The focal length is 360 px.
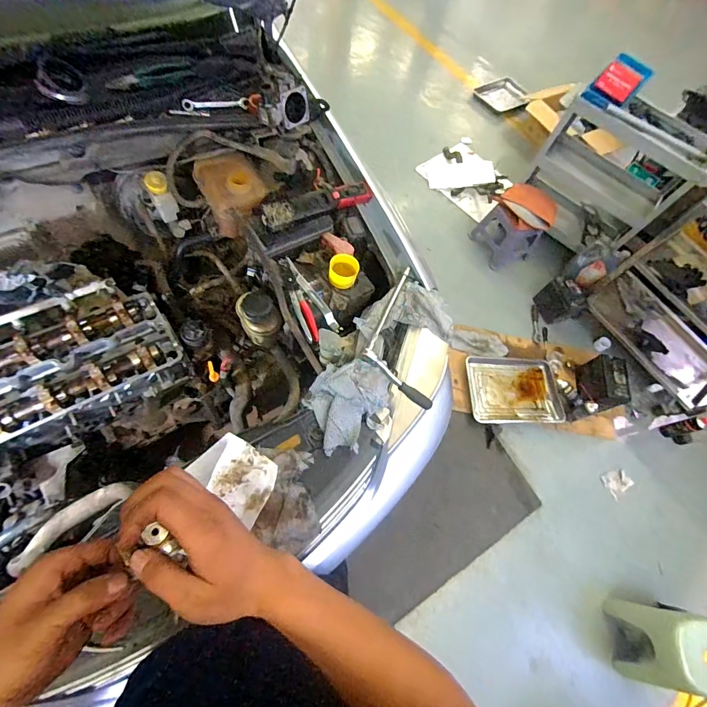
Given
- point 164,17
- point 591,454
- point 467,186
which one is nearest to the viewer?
point 164,17

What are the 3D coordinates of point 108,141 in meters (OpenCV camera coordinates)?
(-0.552, -0.476, 0.820)

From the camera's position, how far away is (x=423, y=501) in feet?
5.136

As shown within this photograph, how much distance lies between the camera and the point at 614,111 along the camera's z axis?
1724 millimetres

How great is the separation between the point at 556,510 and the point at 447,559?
55.7 cm

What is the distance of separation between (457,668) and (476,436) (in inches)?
33.54

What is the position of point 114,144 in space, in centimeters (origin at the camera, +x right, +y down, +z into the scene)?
(-54.4, -47.6, 83.0)

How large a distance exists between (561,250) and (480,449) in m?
1.319

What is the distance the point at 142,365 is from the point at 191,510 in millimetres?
589

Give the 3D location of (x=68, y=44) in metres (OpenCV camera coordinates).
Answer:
(-0.569, -0.617, 0.729)

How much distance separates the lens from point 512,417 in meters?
1.754

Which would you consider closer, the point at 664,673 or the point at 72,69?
the point at 72,69

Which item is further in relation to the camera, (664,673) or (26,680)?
(664,673)

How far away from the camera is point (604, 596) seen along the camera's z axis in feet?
4.788

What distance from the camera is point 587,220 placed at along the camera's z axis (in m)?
2.292

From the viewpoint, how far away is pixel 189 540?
0.287 meters

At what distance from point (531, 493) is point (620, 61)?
2040mm

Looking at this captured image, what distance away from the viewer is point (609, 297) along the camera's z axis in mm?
2061

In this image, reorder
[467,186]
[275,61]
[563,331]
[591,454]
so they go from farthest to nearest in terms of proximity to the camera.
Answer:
[467,186], [563,331], [591,454], [275,61]

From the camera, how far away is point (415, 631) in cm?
136.8

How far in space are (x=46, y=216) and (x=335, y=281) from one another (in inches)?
29.03

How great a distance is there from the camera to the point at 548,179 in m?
2.301

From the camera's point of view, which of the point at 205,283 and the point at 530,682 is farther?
the point at 530,682
